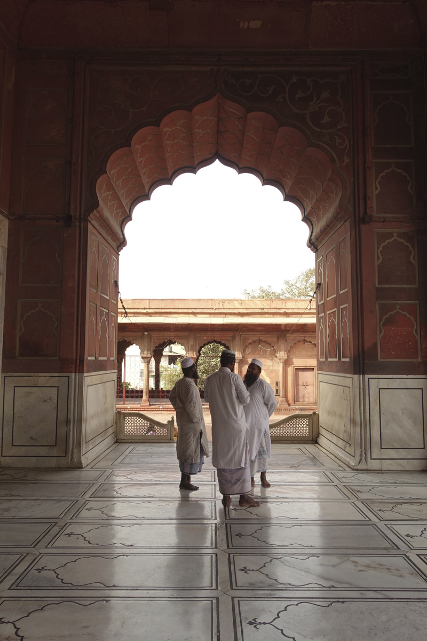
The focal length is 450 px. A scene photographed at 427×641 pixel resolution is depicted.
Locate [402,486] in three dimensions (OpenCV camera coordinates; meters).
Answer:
(1.99, 1.74, 4.71)

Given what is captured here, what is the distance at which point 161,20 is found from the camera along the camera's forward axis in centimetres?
576

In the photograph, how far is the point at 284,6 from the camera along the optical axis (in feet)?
18.6

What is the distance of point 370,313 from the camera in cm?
557

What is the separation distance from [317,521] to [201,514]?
957 millimetres

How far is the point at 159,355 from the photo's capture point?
647 inches

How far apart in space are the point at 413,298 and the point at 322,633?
4400mm

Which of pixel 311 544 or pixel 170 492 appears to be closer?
pixel 311 544

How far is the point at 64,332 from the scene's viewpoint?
18.3 ft

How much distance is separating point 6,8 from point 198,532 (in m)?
6.24

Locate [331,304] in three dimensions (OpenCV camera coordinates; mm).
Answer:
(1775, -236, 6730)

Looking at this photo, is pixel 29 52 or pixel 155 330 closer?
pixel 29 52

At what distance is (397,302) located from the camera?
18.4 feet

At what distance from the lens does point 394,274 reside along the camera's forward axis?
18.5 feet

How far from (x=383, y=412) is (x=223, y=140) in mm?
4739

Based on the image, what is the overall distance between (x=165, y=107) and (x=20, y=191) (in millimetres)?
2207

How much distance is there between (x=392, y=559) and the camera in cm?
291

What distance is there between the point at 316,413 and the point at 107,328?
3645 millimetres

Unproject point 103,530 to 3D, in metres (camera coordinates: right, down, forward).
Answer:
(-0.83, 1.59, 3.38)

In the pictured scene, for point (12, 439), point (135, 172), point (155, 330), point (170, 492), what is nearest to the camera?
point (170, 492)

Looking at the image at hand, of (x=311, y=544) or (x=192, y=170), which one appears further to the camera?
(x=192, y=170)

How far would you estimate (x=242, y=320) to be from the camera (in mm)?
14914

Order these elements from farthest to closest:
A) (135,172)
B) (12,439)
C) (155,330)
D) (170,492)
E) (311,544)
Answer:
(155,330)
(135,172)
(12,439)
(170,492)
(311,544)
